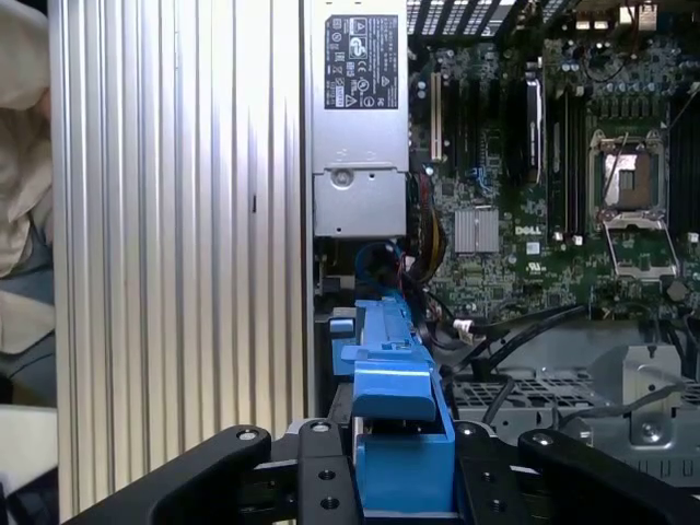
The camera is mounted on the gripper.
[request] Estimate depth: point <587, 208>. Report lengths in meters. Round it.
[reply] The camera is 0.43 m from point <587, 208>.
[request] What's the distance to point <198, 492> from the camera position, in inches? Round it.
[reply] It's about 4 in away.
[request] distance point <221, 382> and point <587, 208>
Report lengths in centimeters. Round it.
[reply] Estimated: 42 cm.
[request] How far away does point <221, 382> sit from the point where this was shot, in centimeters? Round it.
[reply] Around 47 cm.
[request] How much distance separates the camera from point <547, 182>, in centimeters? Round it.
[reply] Point <547, 182> sits about 43 cm away.
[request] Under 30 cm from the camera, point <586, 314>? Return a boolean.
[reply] false
